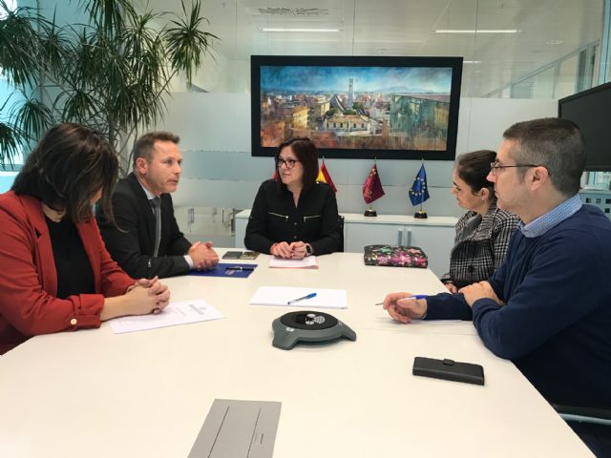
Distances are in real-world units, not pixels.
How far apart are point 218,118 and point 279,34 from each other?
1.12 meters

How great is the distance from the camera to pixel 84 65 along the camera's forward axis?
13.0 ft

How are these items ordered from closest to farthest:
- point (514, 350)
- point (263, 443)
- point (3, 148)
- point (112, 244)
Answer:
point (263, 443) < point (514, 350) < point (112, 244) < point (3, 148)

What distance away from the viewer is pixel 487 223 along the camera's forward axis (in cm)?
217

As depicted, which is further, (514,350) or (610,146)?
(610,146)

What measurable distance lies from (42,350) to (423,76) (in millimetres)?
4375

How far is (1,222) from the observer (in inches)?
54.8

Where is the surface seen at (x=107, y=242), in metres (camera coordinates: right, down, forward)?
(-0.89, 0.06, 2.06)

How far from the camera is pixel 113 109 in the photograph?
404cm

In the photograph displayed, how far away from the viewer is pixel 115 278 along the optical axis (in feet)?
5.88

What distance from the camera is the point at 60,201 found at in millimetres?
1523

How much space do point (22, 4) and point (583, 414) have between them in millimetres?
5697

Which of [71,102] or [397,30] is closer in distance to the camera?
[71,102]

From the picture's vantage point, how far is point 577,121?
317cm

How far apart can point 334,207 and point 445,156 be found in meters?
2.26

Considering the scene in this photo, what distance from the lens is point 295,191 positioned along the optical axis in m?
2.97

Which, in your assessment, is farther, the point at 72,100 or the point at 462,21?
the point at 462,21

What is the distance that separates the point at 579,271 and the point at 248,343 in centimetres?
94

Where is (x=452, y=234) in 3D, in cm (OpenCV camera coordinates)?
(142, 5, 439)

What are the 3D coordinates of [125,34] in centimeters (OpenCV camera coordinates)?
(-159, -172, 403)

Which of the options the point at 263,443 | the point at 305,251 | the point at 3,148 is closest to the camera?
the point at 263,443

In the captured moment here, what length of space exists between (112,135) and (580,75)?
464cm

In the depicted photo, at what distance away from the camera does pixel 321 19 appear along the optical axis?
486cm
